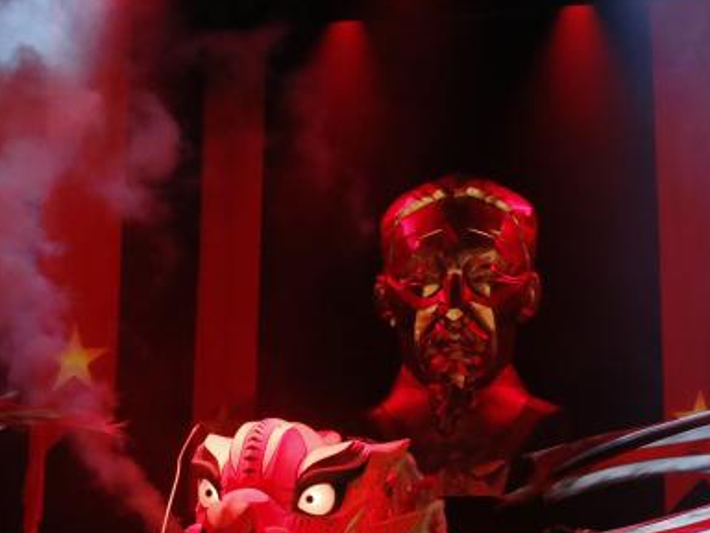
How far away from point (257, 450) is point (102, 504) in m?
3.62

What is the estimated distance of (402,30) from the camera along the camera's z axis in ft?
36.2

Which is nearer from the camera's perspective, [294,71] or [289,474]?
[289,474]

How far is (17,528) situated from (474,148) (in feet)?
14.8

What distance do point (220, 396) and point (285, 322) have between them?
0.91m

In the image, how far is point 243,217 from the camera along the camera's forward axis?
10719 millimetres

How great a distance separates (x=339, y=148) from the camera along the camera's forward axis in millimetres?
11029

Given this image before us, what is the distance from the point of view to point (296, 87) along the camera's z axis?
11.1 meters

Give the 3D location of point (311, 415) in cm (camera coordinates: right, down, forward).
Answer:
(-34, 115, 1079)

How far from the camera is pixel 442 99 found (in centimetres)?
1101

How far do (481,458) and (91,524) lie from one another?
9.74 feet

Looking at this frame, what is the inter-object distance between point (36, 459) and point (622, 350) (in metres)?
4.43

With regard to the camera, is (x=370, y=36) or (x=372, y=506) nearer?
(x=372, y=506)

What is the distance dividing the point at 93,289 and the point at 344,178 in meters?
2.14

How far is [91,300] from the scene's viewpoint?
10.5m

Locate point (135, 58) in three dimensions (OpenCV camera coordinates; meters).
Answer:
(-1.69, -1.60, 10.79)

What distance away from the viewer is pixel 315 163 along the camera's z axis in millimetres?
11022

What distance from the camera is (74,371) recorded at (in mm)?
10432

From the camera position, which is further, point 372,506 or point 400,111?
point 400,111

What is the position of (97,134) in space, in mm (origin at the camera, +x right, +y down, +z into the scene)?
(-1946, -997, 10529)

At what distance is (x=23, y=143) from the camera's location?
34.5ft
